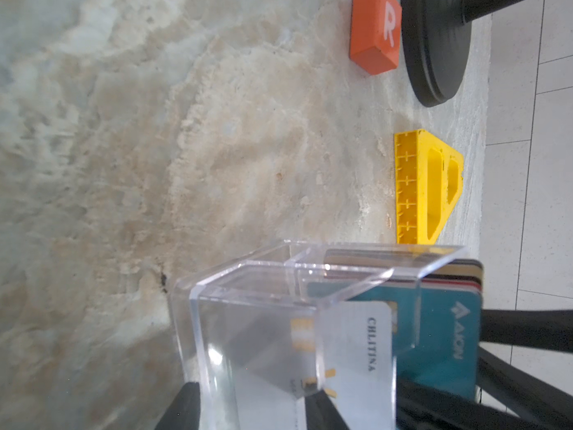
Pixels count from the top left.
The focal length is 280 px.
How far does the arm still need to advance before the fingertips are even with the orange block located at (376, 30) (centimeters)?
~12.9 centimeters
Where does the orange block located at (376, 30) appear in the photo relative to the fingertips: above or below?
above
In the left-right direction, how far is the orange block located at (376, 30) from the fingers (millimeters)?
right: 76 millimeters
